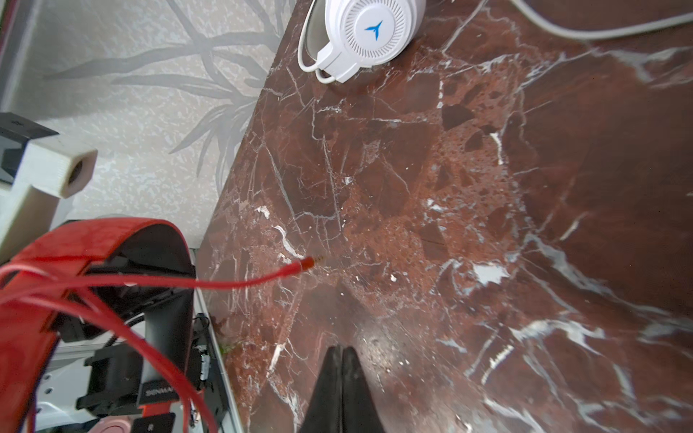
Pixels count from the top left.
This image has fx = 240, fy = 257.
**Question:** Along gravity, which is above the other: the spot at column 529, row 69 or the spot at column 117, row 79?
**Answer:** the spot at column 117, row 79

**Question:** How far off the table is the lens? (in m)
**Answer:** about 0.206m

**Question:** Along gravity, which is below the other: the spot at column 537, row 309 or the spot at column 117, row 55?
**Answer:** the spot at column 537, row 309

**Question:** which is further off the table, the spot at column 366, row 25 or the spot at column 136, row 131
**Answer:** the spot at column 136, row 131

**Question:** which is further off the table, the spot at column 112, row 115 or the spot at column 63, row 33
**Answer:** the spot at column 63, row 33

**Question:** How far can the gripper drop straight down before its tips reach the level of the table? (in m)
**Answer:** about 0.130m

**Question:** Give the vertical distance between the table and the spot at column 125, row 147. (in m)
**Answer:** about 0.181m

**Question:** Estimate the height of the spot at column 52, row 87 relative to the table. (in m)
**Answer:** about 0.291m

